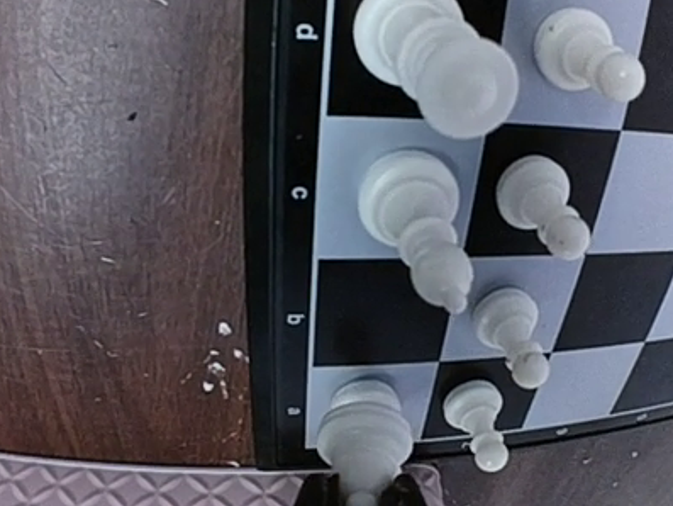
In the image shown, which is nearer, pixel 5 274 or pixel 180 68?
pixel 180 68

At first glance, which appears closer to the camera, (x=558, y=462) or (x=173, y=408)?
(x=173, y=408)

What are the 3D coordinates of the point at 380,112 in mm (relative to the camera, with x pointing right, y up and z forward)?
(8, 26, 103)

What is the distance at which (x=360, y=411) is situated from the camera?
0.334 ft

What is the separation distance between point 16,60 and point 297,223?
0.071m

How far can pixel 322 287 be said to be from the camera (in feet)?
0.408

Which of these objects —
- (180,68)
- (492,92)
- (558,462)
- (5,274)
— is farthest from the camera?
(558,462)

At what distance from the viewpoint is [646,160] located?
11.5 cm

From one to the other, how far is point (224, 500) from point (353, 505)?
0.333 feet

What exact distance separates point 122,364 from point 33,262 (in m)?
0.039

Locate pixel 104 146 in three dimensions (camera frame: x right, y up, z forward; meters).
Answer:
(-0.051, 0.022, 0.119)

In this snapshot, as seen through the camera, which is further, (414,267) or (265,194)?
(265,194)

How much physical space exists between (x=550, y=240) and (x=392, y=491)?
0.168 feet

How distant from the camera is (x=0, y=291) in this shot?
0.137m

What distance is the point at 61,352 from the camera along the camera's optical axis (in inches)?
5.92

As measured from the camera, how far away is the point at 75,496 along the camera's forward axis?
165 millimetres

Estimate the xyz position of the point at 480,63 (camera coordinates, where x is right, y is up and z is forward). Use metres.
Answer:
(0.016, 0.021, 0.061)

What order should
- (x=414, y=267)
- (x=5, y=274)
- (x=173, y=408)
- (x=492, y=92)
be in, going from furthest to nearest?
(x=173, y=408) > (x=5, y=274) > (x=414, y=267) > (x=492, y=92)

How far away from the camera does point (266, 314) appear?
0.128 m

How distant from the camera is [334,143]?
0.348 feet

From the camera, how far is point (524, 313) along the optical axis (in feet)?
0.417

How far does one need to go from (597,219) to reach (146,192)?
0.338 feet

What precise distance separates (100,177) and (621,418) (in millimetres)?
169
